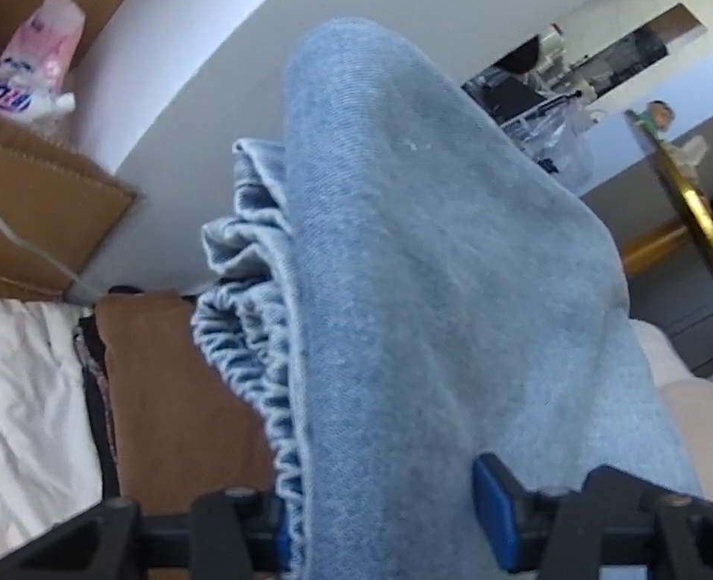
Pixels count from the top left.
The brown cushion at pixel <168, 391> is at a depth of 517 mm.
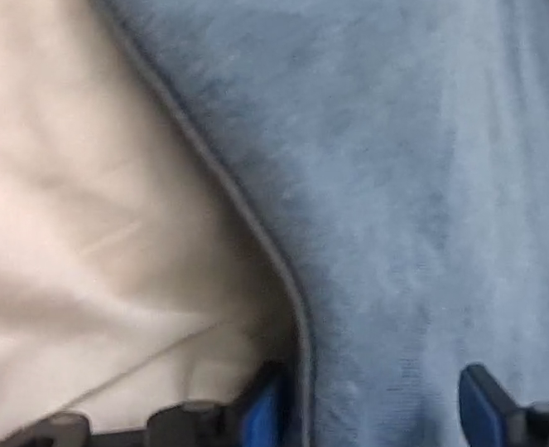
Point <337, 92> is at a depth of 143 mm.
